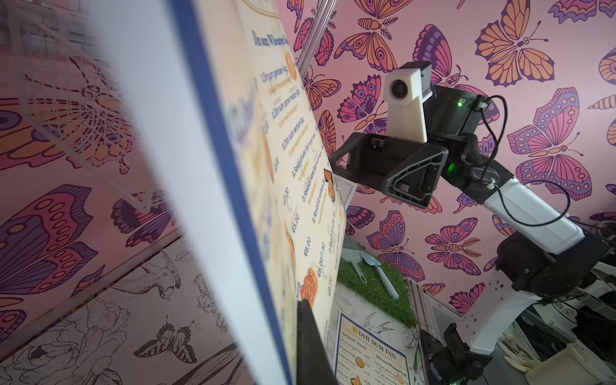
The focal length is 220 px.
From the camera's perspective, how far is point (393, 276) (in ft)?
2.548

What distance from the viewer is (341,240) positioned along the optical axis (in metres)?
0.206

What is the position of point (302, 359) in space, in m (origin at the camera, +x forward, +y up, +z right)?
(0.062, -0.046, 0.001)

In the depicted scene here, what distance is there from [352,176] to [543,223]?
1.098ft

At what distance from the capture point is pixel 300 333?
0.072 m

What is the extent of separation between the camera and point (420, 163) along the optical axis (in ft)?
0.764

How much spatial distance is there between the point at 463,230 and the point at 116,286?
962 millimetres

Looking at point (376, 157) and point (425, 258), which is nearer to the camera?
point (376, 157)

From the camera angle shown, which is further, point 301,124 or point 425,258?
point 425,258

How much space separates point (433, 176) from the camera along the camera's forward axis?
0.240m

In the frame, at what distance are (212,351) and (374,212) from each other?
2.108 ft

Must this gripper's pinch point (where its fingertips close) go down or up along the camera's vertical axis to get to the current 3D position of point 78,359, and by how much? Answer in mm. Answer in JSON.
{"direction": "down", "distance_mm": 186}

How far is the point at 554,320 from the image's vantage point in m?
1.040

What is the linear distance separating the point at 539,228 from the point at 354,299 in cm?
44.3

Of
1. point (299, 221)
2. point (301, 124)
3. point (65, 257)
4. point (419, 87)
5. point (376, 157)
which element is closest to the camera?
point (299, 221)

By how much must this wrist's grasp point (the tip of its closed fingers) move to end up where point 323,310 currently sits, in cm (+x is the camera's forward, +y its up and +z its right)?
(3.0, -1.6, 1.5)

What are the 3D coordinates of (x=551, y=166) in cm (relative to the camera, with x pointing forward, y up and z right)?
(60.7, 5.8, 71.6)

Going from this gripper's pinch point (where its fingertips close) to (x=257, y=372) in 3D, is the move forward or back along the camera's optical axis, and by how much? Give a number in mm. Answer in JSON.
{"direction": "back", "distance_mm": 39}

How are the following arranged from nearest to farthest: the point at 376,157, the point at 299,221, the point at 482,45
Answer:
the point at 299,221, the point at 376,157, the point at 482,45

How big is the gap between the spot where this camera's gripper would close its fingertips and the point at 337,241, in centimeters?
9.8

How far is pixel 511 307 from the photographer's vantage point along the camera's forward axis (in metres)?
0.447

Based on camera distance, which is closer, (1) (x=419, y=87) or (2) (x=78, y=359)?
(1) (x=419, y=87)

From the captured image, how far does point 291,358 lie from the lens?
0.063m

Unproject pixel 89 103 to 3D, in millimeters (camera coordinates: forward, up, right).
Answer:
(262, 97, -252)

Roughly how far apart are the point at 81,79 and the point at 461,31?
83.0 cm

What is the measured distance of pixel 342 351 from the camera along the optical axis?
0.505 m

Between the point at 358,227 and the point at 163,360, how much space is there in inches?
27.16
